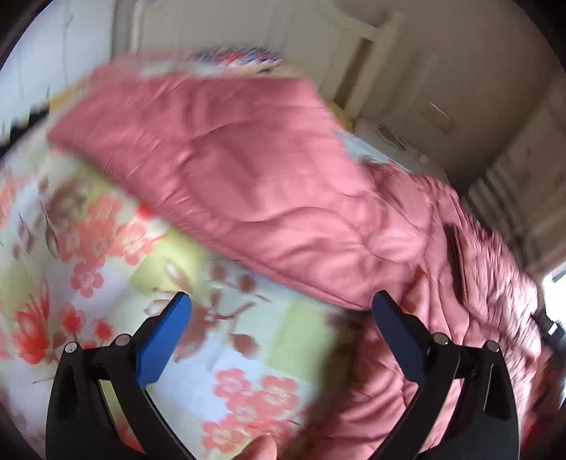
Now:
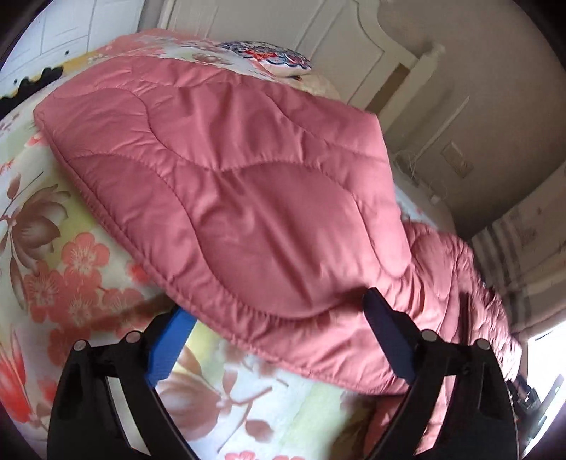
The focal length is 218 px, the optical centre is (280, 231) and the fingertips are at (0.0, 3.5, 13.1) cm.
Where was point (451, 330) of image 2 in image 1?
[437, 257]
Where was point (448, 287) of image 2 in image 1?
[425, 217]
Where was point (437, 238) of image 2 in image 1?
[405, 175]
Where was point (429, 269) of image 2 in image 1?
[397, 198]
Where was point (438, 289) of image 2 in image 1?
[412, 217]
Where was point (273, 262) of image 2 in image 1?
[230, 182]
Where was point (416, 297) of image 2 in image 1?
[378, 215]
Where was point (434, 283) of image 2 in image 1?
[406, 211]
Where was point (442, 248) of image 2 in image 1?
[413, 183]
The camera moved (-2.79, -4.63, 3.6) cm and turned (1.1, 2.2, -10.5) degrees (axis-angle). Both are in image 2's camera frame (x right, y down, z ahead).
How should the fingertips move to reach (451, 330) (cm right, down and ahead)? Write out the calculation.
In image 1: (437, 257)
Lens distortion: too large to triangulate
Depth ≈ 17.4 cm
Right of the camera ≈ 19.6 cm
Down from the camera ≈ 11.3 cm
From the fingertips = (right, down, depth) - fingertips = (19.6, 11.3, 17.4) - (0.0, 3.5, 13.1) = (19.6, 7.8, 4.3) cm
Would the fingertips close on that exact spot? no
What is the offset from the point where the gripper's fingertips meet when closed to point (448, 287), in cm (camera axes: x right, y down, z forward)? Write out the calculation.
In image 1: (425, 217)
Lens distortion: too large to triangulate
Depth ≈ 19.7 cm
Right of the camera ≈ 19.9 cm
Down from the camera ≈ 6.7 cm
From the fingertips = (right, down, depth) - fingertips = (19.9, 6.7, 19.7) - (0.0, 3.5, 13.1) = (19.9, 3.2, 6.6) cm
Would the fingertips close on that exact spot? no
